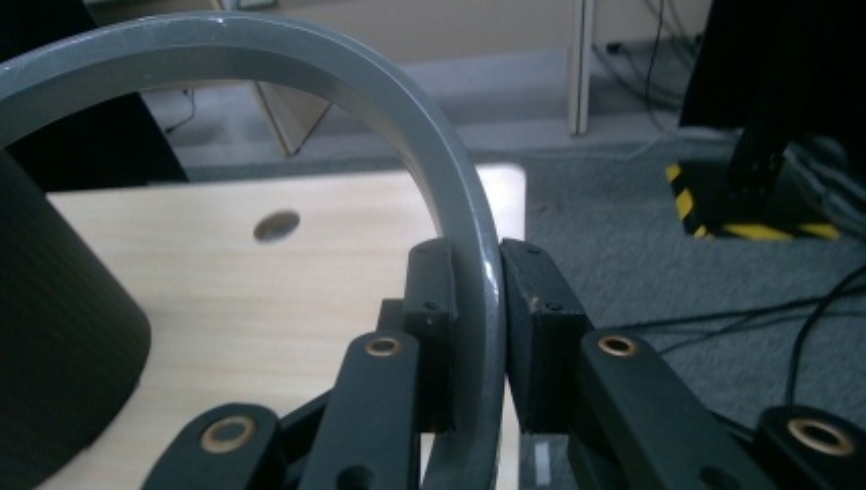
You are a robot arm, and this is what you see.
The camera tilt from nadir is 48°.
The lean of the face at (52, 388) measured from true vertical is 2°.
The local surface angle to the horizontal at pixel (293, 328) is 0°.
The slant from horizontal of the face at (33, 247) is 86°.
